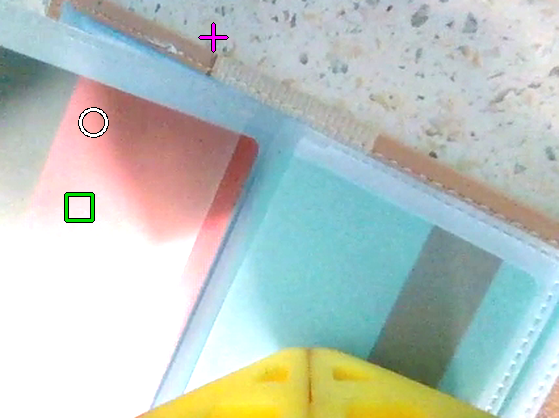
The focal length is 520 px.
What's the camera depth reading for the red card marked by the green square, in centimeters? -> 11.5 centimeters.
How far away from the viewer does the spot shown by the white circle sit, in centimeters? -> 11.1 centimeters.
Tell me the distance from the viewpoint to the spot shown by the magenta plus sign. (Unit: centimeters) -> 12.1 centimeters.
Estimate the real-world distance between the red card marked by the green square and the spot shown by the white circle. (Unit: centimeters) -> 1.9 centimeters.
